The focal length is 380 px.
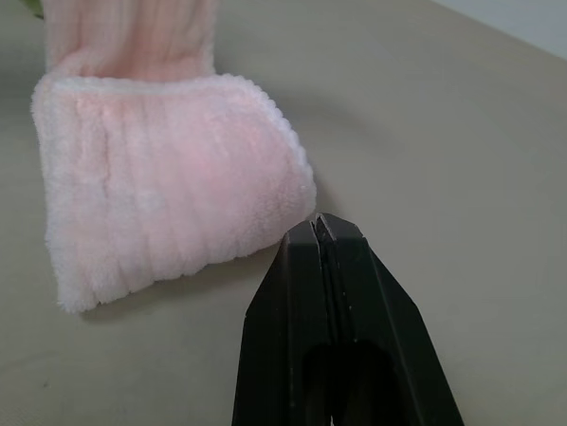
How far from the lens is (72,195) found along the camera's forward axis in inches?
5.12

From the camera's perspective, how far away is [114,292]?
0.137 meters

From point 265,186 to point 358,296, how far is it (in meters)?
0.094

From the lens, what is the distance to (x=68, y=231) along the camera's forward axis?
130 millimetres

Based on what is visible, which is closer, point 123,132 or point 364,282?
point 364,282

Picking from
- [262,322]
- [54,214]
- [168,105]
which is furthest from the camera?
[168,105]

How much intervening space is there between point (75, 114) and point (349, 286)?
0.455 ft

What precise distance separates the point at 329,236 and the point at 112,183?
0.317ft

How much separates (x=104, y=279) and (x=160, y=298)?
0.076 ft

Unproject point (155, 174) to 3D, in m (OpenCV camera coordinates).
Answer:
(-0.051, -0.015, 0.149)

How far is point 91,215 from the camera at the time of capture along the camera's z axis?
0.133 metres

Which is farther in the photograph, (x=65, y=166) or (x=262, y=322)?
(x=65, y=166)

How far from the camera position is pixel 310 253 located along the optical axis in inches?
2.88

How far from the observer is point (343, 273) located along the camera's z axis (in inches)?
2.65

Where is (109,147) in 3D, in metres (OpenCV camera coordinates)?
(-0.069, -0.026, 0.148)

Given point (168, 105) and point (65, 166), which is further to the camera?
point (168, 105)

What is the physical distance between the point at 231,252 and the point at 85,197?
57mm

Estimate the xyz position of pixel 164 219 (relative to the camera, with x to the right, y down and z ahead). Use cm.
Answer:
(-4.5, 0.2, 14.2)

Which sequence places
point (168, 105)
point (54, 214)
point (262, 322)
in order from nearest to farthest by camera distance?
point (262, 322) < point (54, 214) < point (168, 105)

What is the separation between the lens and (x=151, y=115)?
16.6 cm

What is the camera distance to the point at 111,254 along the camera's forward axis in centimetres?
13.4

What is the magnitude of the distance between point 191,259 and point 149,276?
0.017 meters

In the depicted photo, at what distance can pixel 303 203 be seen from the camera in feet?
0.505
